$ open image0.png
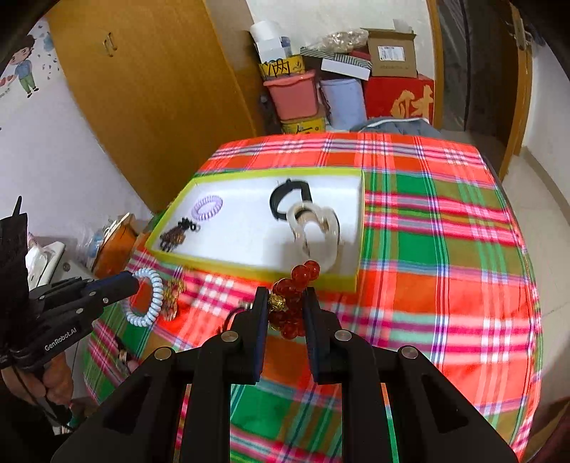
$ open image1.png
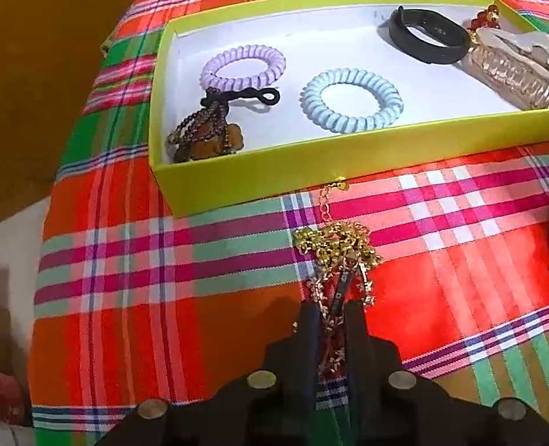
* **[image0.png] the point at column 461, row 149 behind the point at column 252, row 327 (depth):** 192 mm
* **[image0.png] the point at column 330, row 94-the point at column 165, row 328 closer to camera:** The point at column 165, row 328
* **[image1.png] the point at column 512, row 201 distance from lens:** 151 mm
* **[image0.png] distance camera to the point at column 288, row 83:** 748 mm
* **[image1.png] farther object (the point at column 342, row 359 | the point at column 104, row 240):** The point at column 104, row 240
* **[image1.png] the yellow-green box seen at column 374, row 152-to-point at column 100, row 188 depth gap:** 28 mm
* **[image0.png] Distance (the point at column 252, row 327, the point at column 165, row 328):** 196 mm
